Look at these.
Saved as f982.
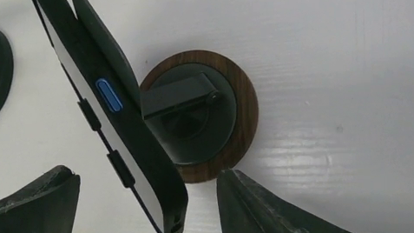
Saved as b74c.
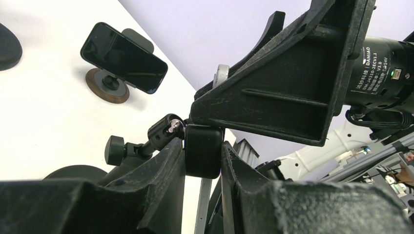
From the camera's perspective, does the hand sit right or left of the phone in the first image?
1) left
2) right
2

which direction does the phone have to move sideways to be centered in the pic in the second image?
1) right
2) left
1

